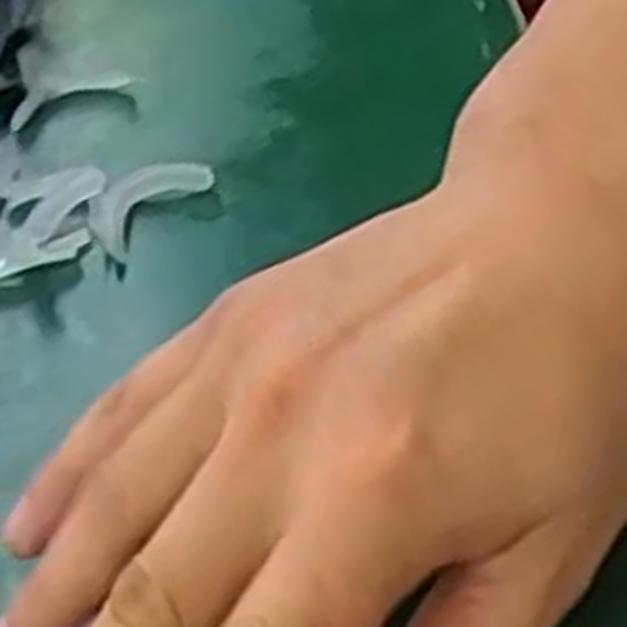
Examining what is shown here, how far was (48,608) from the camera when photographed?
289 mm

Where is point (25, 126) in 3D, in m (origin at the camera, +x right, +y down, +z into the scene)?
(-0.101, -0.066, 0.460)

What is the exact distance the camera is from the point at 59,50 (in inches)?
19.75

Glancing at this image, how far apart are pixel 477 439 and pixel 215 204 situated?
0.184 m

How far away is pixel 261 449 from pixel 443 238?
0.063 metres

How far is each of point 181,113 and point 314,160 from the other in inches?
2.29

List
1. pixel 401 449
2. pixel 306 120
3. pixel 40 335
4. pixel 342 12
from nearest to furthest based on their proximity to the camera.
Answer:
pixel 401 449 < pixel 40 335 < pixel 306 120 < pixel 342 12

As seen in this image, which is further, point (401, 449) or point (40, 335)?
point (40, 335)

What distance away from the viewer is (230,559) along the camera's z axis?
264 mm

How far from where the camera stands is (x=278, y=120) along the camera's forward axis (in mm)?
451

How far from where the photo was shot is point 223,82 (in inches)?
18.78

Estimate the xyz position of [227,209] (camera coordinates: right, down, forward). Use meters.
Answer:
(-0.027, -0.033, 0.418)

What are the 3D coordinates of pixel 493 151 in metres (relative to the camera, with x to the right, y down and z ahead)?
(0.040, -0.037, 0.307)

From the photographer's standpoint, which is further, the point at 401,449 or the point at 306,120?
the point at 306,120

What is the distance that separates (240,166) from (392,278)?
16.0cm

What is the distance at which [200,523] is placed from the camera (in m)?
0.266

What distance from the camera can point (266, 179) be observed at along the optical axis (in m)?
0.427

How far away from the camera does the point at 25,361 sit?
0.376m

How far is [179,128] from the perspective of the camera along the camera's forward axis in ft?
1.488

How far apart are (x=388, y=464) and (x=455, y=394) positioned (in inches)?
0.82

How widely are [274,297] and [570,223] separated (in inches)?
2.52

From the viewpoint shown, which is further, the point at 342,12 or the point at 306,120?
the point at 342,12

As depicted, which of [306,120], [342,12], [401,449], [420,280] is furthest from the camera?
[342,12]
